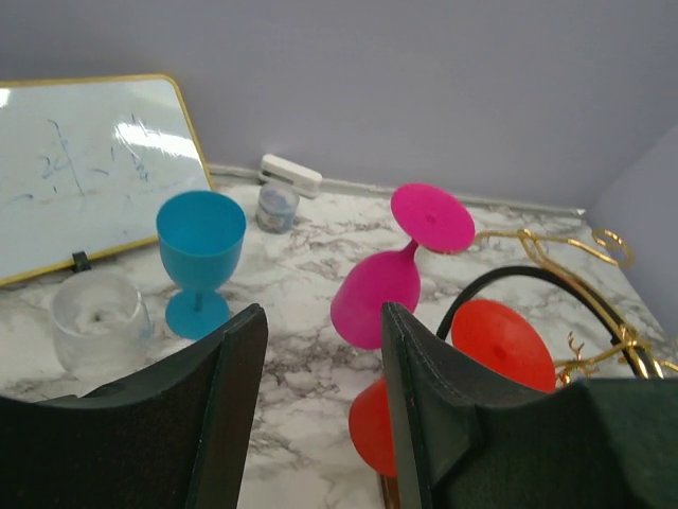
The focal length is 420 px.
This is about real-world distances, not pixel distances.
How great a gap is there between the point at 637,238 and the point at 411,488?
1.007 metres

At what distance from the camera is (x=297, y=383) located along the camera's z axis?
0.494 metres

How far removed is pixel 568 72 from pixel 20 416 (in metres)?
0.822

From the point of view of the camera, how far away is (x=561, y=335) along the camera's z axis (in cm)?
68.7

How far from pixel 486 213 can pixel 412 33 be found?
1.312ft

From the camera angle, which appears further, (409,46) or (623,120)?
(623,120)

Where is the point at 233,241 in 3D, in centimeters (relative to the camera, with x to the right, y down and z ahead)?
(-11.1, -1.9, 42.1)

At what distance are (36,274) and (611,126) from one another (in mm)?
963

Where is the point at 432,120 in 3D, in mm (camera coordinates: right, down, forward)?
(152, -237, 702)

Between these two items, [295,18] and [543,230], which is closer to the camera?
[295,18]

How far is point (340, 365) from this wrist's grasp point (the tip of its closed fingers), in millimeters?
395

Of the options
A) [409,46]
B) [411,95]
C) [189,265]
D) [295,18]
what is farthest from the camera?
[411,95]

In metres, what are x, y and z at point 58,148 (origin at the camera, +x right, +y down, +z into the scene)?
(-0.329, -0.129, 0.475)

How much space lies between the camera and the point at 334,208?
0.708 meters

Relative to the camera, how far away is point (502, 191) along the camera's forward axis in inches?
34.83

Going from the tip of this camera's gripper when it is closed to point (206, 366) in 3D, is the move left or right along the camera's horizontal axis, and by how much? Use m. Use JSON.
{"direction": "left", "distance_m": 0.022}

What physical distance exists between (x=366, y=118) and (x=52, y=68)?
0.436 metres

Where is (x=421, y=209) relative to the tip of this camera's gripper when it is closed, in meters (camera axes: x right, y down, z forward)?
(0.072, -0.060, 0.194)

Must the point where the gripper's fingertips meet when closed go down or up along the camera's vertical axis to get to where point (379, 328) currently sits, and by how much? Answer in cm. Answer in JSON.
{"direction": "down", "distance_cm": 4.8}

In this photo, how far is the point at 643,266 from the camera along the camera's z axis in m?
0.863

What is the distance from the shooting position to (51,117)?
18.68 inches

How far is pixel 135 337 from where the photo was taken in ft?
1.022

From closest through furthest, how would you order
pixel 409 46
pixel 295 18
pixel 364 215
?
pixel 295 18, pixel 409 46, pixel 364 215

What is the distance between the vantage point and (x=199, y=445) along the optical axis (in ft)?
0.256

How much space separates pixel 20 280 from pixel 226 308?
0.752ft

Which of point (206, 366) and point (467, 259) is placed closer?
point (206, 366)

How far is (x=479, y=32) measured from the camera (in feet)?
1.949
